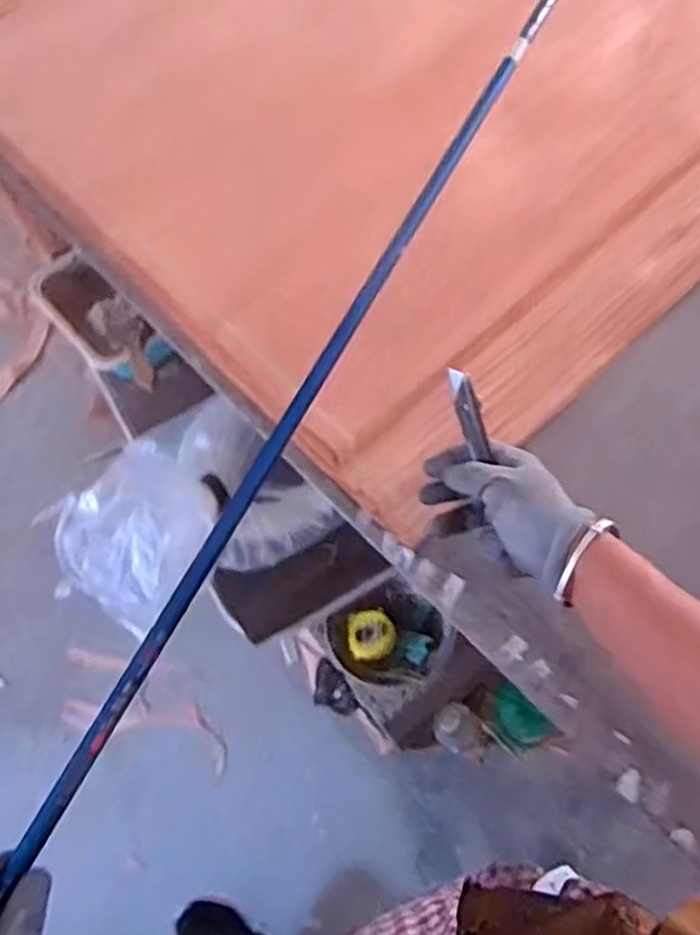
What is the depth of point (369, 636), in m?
0.97
